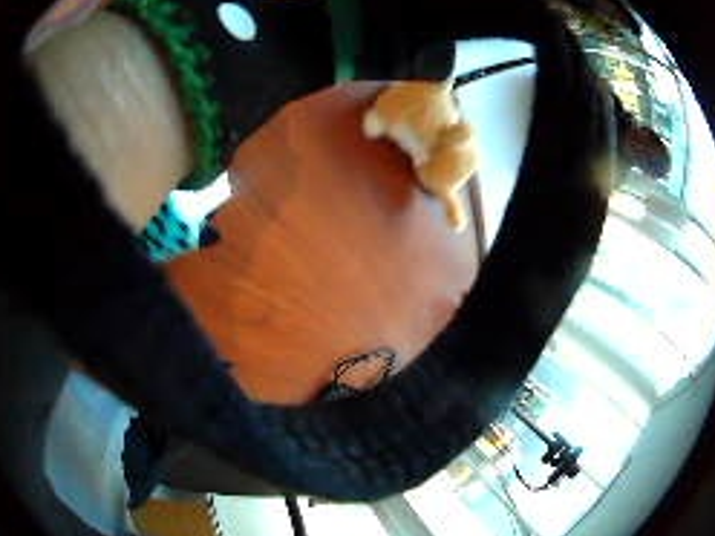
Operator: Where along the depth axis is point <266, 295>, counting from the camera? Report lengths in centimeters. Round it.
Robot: 22 cm, roughly.
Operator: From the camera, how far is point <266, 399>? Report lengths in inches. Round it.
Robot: About 11 in from the camera.
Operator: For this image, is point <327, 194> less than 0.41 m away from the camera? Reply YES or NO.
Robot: YES
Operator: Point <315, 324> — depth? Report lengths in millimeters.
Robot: Estimated at 274 mm.
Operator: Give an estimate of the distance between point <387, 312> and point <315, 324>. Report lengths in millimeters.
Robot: About 120 mm.
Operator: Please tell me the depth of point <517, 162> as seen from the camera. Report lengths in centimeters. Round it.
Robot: Approximately 33 cm.
